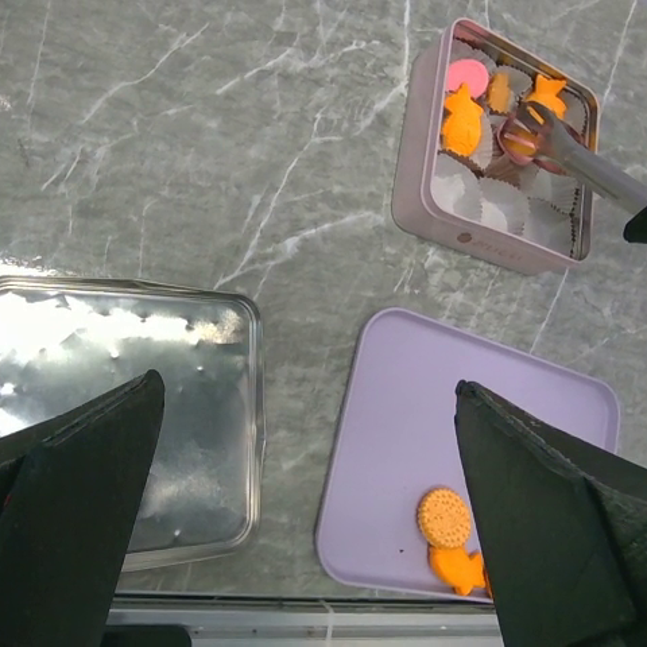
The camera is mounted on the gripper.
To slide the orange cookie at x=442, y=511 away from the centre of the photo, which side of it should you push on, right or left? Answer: left
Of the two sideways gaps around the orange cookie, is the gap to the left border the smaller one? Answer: no
